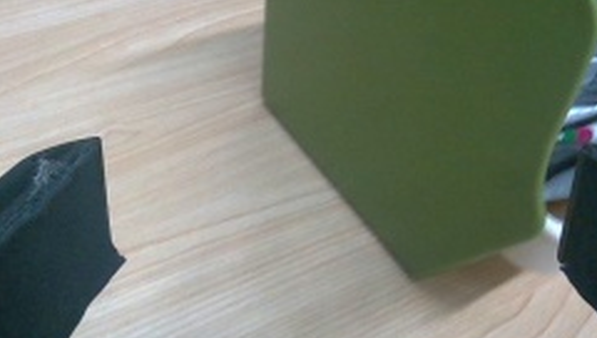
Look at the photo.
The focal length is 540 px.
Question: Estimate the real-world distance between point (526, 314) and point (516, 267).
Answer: approximately 0.8 inches

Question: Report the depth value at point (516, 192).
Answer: approximately 5.7 inches

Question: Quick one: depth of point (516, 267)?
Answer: approximately 8.5 inches

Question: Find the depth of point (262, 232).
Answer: approximately 8.6 inches

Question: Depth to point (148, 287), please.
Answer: approximately 7.8 inches

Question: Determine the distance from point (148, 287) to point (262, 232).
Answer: approximately 1.9 inches

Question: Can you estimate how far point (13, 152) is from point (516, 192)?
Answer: approximately 8.1 inches

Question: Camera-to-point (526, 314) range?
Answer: approximately 8.0 inches

